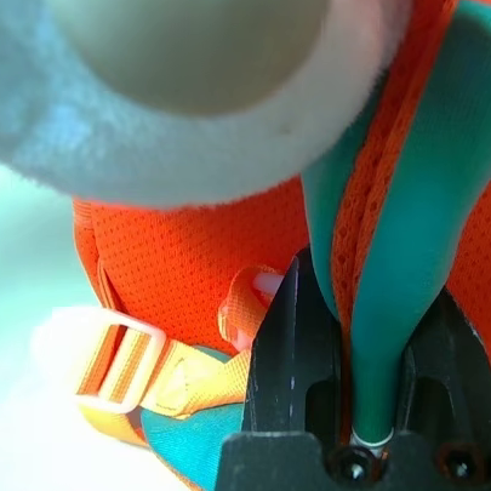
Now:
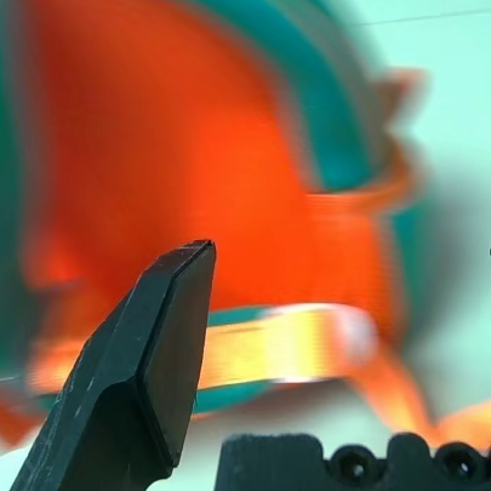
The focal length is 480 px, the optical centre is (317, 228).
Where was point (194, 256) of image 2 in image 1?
on the gripper
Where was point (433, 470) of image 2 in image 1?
on the gripper
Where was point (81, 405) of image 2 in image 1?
on the gripper
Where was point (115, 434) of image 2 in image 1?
on the gripper
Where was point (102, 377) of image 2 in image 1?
on the gripper
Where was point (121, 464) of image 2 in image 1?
on the gripper
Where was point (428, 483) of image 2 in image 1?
on the gripper
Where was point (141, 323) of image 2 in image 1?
on the gripper
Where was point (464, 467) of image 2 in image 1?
on the gripper
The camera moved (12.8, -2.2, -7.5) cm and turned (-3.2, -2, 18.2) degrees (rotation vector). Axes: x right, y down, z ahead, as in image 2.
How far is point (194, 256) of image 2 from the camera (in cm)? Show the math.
In image 1: it moves with the camera, so can't triangulate
Depth by eye ≈ 11.1 cm
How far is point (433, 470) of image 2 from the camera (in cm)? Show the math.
In image 1: it moves with the camera, so can't triangulate
Depth by eye ≈ 6.2 cm
